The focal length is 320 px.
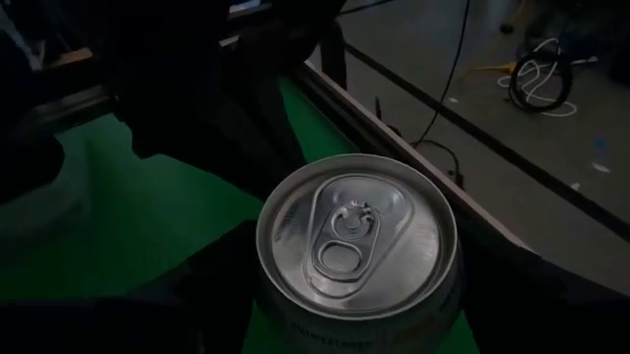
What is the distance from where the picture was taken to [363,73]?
82.27 inches

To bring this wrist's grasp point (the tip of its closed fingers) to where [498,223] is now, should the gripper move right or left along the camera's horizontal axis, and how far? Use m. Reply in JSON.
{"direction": "right", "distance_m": 0.115}

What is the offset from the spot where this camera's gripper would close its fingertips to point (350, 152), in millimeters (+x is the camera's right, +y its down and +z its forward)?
(20, -42, 186)

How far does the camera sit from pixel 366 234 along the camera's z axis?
9.0 centimetres

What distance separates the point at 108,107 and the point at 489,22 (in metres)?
2.931

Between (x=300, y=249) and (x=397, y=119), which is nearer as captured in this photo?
(x=300, y=249)

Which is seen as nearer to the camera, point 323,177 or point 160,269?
point 323,177

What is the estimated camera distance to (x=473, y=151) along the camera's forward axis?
148.6cm

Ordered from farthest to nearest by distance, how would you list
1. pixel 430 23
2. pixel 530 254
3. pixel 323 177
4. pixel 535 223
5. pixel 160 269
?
1. pixel 430 23
2. pixel 535 223
3. pixel 160 269
4. pixel 323 177
5. pixel 530 254

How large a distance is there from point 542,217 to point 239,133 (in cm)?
140.3

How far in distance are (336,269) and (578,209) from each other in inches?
59.17

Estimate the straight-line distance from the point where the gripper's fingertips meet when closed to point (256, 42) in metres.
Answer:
0.084

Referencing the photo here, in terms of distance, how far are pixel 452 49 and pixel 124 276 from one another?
7.981 ft

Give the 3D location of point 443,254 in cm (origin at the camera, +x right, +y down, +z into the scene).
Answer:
(3.3, 2.0, 8.4)

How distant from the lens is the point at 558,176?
4.370 feet

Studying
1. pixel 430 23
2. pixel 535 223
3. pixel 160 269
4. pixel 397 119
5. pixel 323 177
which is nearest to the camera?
pixel 323 177

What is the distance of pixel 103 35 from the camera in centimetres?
10.8

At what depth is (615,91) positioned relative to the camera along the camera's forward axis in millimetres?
1680

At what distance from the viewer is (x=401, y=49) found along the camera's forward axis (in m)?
2.268

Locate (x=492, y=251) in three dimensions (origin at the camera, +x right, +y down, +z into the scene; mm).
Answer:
(43, 18, 79)

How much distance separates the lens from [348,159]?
108 mm

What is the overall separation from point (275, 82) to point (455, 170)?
1419 millimetres

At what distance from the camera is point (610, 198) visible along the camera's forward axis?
1.233 m

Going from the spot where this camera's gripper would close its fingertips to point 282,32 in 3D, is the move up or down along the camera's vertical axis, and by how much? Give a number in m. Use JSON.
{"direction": "up", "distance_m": 0.081}

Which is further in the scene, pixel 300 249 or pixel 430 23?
pixel 430 23

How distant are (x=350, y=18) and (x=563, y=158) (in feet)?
6.683

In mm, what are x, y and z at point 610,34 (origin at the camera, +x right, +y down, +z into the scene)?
(1825, -894, 1988)
